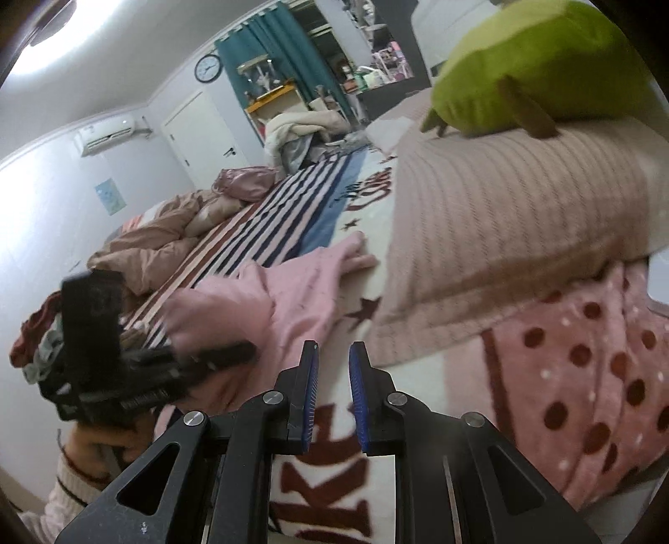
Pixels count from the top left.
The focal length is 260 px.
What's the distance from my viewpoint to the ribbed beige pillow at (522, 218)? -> 14.4 centimetres
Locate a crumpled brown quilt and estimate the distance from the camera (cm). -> (159, 238), 91.1 centimetres
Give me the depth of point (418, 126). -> 51.6 centimetres
